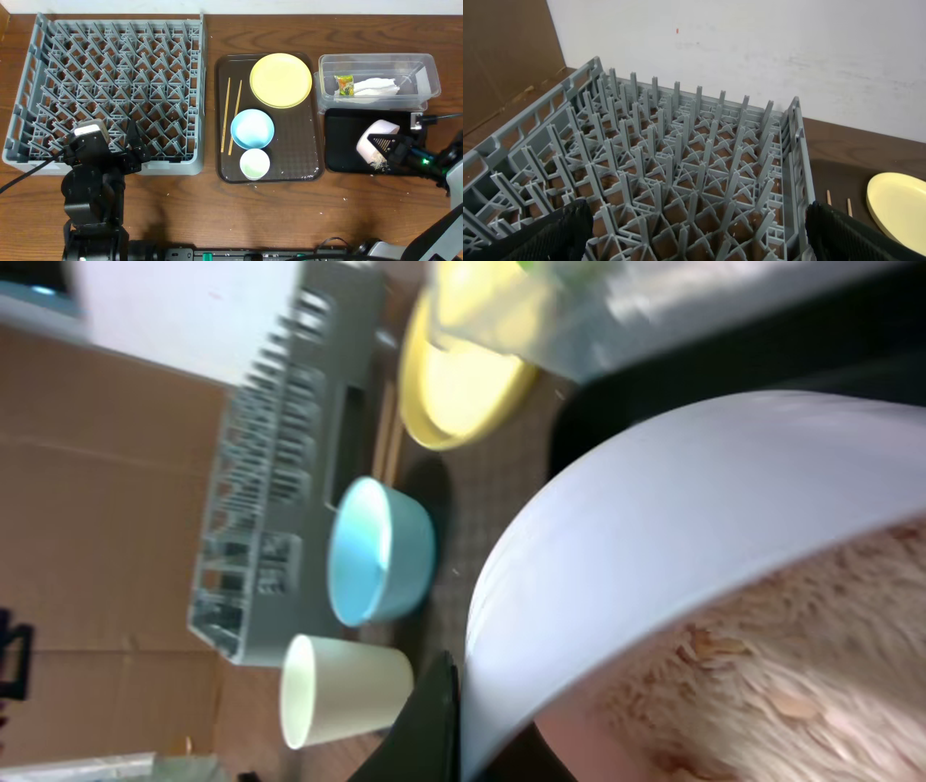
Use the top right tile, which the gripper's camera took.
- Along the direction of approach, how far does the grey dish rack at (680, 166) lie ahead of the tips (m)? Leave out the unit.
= 0.302
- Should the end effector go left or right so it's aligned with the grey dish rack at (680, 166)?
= left
